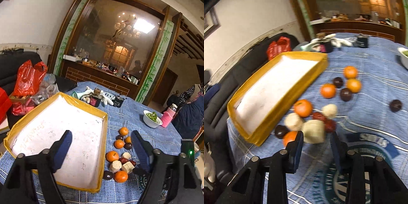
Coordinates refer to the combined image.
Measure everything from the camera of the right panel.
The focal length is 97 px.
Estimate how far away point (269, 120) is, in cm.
17.7
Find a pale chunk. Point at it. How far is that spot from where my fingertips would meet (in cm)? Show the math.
Where the fingertips would meet: pixel (317, 135), depth ≈ 12.9 cm
Pale chunk: pixel (314, 131), depth ≈ 14.4 cm
Ahead = object depth - fingertip depth = 14.4 - 12.9 = 1.5 cm
Right of the fingertips ≈ -0.4 cm
Down from the fingertips ≈ -0.1 cm
Total distance = sqrt(ahead^2 + right^2 + down^2) = sqrt(1.5^2 + (-0.4)^2 + (-0.1)^2) = 1.6 cm
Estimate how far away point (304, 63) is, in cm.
33.1
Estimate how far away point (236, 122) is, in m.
0.191
